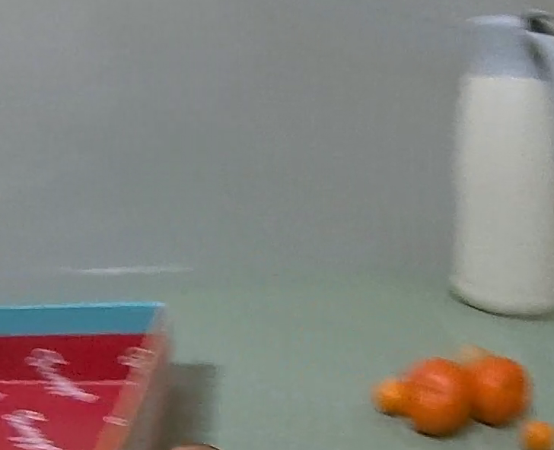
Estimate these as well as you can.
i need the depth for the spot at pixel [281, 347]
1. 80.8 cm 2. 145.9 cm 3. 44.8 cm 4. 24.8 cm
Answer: 3
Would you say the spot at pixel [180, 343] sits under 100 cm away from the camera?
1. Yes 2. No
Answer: 1
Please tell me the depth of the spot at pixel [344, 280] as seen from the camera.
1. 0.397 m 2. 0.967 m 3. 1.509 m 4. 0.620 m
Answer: 4
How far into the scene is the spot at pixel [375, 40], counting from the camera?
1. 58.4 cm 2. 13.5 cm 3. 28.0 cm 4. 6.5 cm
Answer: 1
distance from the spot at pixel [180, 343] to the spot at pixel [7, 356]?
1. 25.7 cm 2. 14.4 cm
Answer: 2
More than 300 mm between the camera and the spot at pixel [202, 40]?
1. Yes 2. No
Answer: 1
